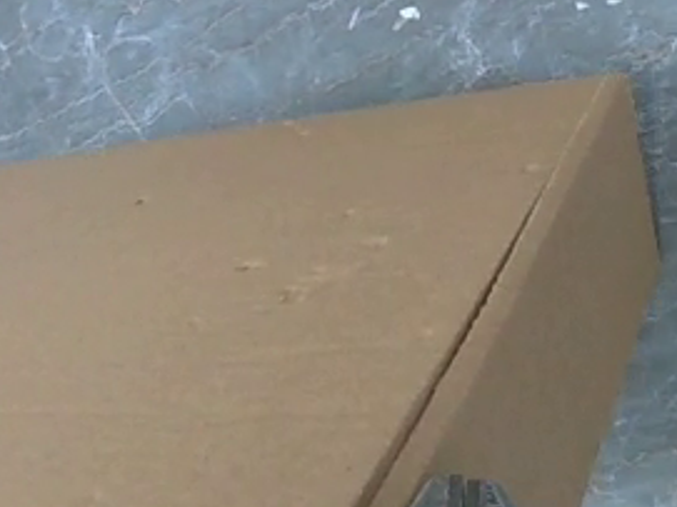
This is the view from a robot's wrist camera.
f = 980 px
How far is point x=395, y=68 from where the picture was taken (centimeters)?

Approximately 35.1cm.

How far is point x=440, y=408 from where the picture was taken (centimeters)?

Approximately 15.7cm.

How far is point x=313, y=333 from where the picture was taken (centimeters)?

Approximately 18.7cm.

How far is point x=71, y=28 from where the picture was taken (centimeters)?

Approximately 45.4cm.

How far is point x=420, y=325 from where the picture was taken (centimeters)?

Approximately 17.8cm.

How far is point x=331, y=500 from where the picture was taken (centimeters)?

Approximately 13.8cm.

